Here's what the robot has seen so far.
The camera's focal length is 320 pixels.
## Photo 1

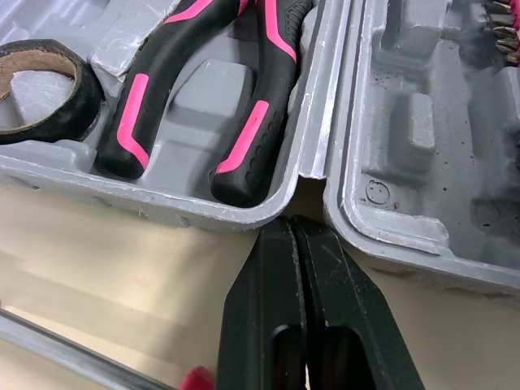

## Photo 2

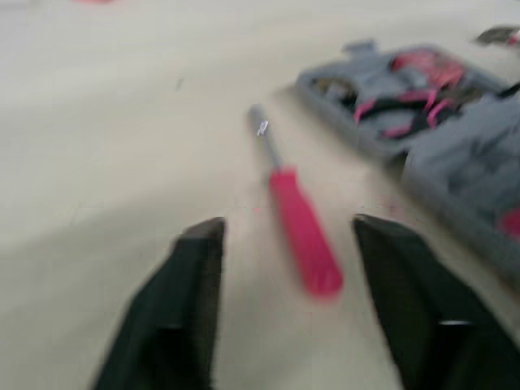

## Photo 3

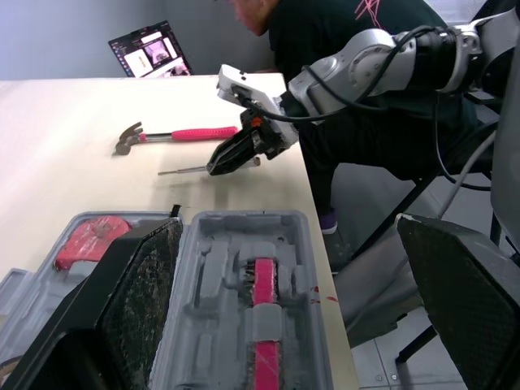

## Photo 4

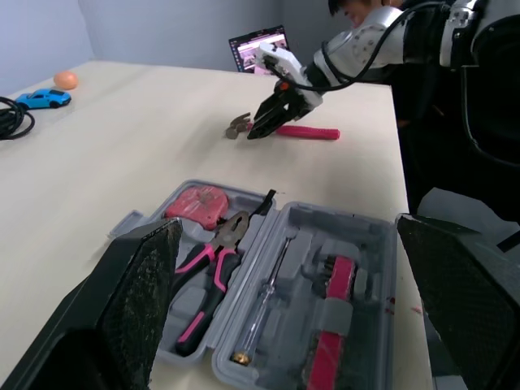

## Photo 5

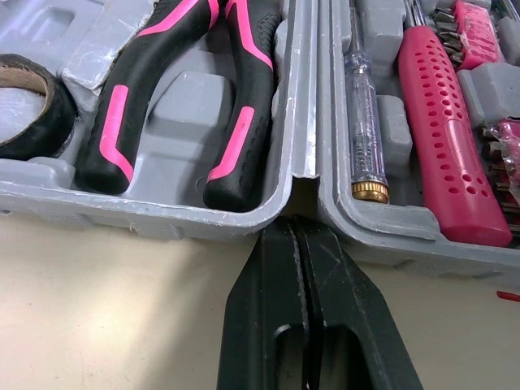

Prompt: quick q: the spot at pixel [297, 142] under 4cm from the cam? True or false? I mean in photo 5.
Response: false

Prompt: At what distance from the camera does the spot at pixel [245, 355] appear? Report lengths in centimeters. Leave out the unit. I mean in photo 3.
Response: 21.9

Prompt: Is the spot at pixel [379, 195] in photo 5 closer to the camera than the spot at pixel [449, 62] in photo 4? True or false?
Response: true

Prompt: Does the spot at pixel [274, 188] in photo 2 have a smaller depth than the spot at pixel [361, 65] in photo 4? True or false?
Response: true

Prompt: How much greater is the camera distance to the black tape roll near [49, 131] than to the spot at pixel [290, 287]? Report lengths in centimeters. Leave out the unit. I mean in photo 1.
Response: 3.6

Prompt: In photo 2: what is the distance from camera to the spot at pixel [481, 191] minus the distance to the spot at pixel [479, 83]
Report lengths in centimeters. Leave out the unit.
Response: -10.5

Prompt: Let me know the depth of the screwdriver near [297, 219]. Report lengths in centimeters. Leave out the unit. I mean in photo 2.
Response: 18.0

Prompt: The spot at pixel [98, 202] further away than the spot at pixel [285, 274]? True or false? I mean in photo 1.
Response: true

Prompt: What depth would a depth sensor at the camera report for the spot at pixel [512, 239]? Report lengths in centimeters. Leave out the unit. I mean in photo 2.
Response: 17.1

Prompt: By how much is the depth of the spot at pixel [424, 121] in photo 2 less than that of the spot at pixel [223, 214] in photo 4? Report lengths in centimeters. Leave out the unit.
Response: 8.5

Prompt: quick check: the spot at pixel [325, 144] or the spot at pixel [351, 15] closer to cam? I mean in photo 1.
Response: spot at pixel [325, 144]

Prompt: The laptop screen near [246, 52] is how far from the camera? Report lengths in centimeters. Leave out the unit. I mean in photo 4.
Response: 91.9

